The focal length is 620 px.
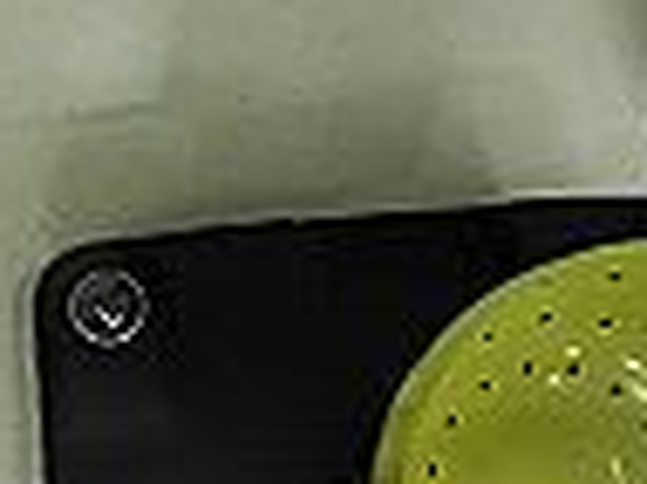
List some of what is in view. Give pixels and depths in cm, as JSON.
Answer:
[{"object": "wide glossy black plate", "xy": [255, 391], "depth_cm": 45.8}]

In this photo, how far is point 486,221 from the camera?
2.031ft

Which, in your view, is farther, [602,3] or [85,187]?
[602,3]

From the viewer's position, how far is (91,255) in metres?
0.443

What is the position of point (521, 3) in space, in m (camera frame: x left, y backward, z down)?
(-0.319, -1.049, -0.389)

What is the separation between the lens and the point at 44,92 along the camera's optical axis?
761mm

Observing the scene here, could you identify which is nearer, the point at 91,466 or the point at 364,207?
the point at 91,466

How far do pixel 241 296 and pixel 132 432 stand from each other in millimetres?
128

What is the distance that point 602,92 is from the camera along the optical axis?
1069 millimetres

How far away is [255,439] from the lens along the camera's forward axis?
1.468 feet

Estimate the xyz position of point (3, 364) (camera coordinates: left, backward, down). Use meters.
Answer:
(0.364, -0.671, 0.140)

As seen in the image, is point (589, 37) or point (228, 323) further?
point (589, 37)

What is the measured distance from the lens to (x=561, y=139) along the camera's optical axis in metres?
1.023

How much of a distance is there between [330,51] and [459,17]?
0.234 m

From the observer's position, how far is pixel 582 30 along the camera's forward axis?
3.541 ft

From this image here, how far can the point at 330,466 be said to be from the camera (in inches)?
17.95

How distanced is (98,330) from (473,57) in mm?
774

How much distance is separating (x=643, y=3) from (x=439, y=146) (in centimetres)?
50.9
